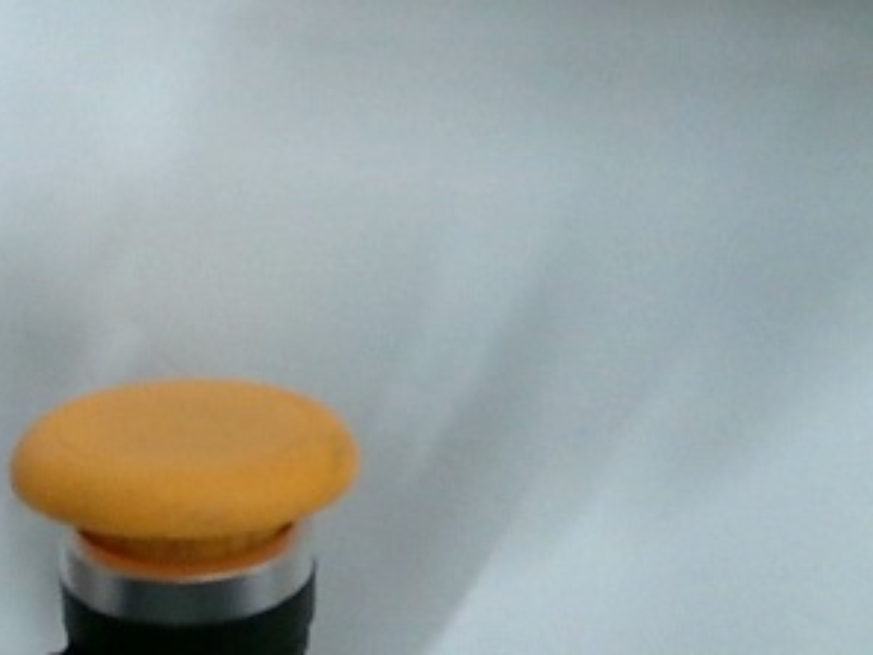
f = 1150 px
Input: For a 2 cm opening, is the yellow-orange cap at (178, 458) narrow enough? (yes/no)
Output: No.
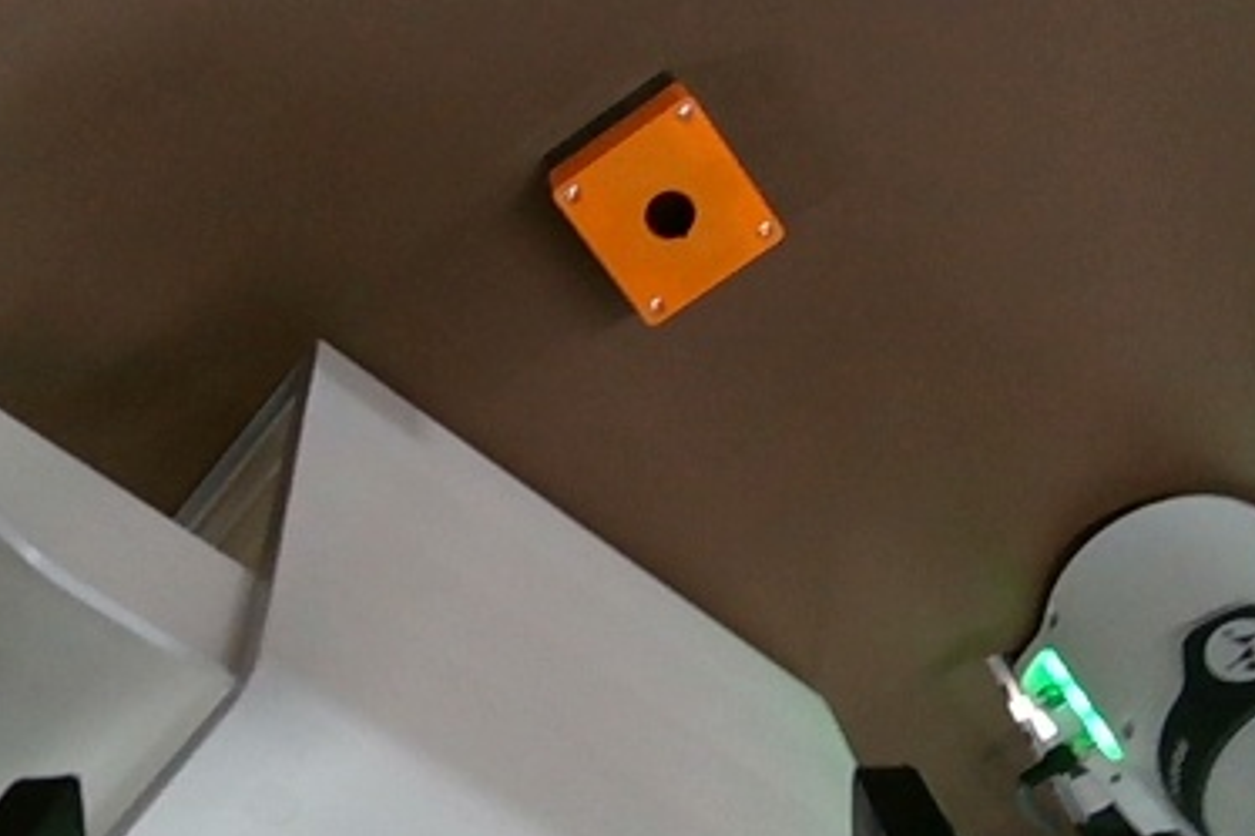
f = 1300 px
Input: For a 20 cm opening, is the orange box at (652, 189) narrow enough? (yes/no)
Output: Yes.
